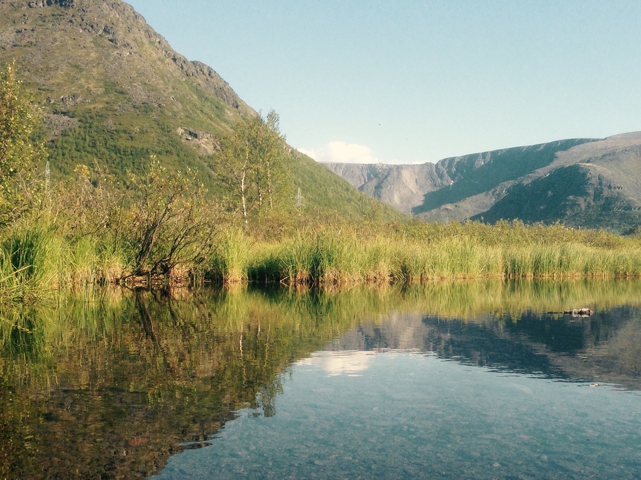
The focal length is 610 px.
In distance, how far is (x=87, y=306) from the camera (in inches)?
597

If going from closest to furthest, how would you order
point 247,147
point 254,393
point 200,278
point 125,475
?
1. point 125,475
2. point 254,393
3. point 200,278
4. point 247,147

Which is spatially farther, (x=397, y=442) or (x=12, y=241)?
(x=12, y=241)

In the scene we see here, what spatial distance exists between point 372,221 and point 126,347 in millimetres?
29433

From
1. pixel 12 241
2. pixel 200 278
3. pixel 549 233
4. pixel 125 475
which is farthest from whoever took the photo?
pixel 549 233

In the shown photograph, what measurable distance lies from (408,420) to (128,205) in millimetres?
18940

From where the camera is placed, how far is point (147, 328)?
11465 millimetres

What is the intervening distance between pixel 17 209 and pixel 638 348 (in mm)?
15521

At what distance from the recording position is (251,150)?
58.6 m

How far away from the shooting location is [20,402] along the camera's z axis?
5.83 meters

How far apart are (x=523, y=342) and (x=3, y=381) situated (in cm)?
793

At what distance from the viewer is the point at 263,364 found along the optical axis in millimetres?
8106

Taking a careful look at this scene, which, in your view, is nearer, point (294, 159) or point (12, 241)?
point (12, 241)

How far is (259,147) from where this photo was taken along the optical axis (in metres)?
59.5

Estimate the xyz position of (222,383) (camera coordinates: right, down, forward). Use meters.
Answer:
(-1.10, 1.63, 6.86)

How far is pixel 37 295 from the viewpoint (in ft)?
50.9

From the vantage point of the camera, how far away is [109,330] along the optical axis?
36.0 ft

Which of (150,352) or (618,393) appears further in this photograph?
(150,352)

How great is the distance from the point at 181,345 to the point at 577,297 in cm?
1611

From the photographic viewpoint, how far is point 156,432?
4.96 meters

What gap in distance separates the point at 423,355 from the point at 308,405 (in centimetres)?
355

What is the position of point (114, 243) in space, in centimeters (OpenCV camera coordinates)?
(-687, 15, 2067)

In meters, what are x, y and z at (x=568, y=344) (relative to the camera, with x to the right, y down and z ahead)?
(4.24, 1.80, 10.29)
